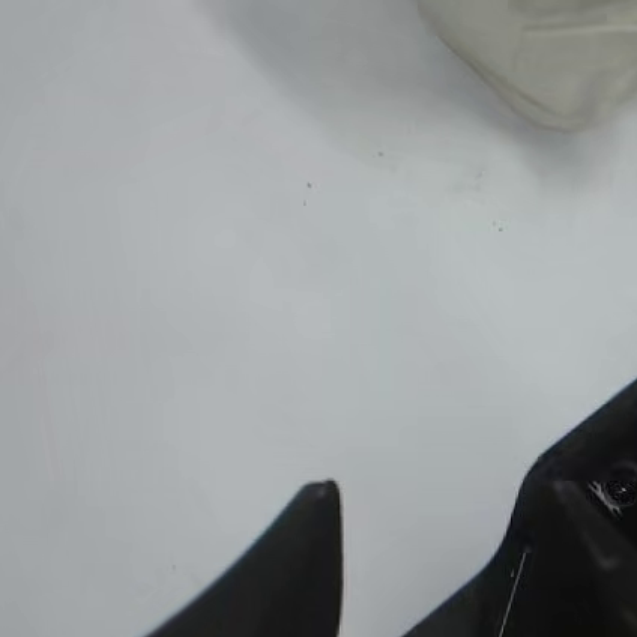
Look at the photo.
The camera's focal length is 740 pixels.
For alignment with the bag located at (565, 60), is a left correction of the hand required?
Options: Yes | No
No
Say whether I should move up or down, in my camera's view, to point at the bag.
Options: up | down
up
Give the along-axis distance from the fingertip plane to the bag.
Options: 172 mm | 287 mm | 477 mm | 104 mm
287 mm
